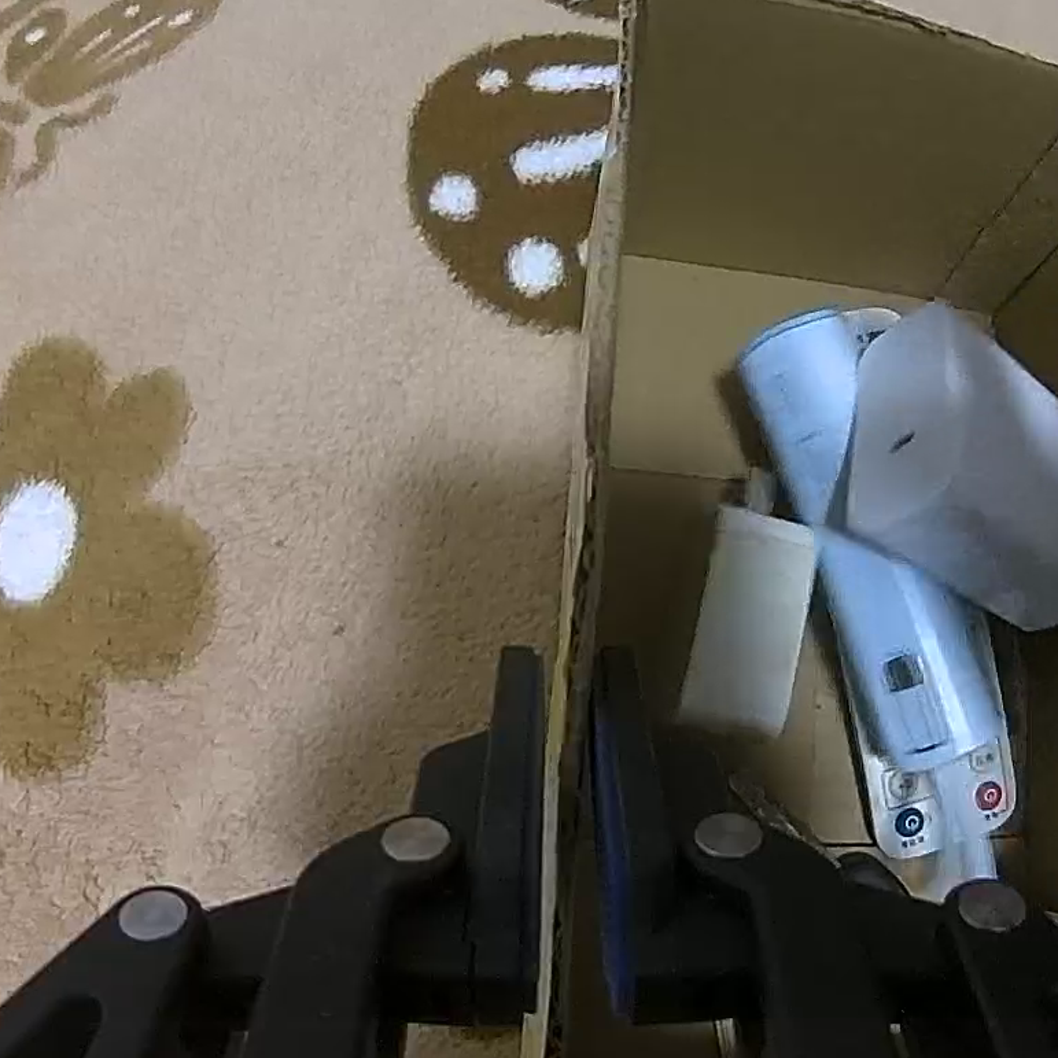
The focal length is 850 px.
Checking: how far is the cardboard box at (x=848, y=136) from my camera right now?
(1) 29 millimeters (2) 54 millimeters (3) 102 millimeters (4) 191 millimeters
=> 4
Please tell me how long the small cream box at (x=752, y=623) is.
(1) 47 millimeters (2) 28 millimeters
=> 1
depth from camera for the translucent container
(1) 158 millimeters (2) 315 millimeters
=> 1
